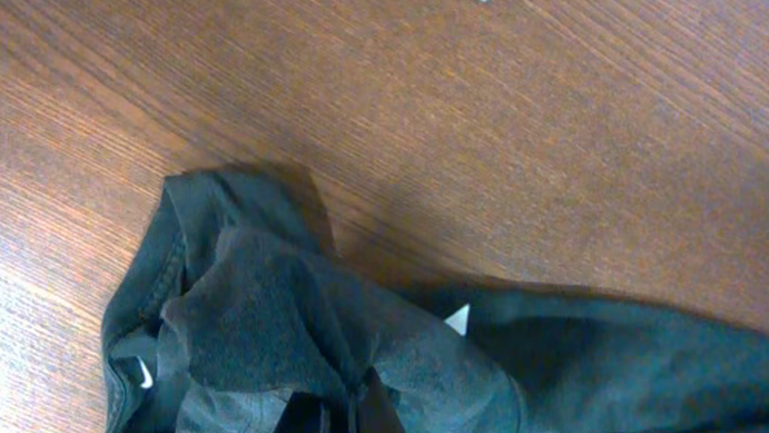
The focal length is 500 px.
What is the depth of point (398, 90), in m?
0.29
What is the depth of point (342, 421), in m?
0.09
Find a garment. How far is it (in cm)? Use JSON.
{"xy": [598, 393], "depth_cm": 29.2}
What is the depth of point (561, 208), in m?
0.30
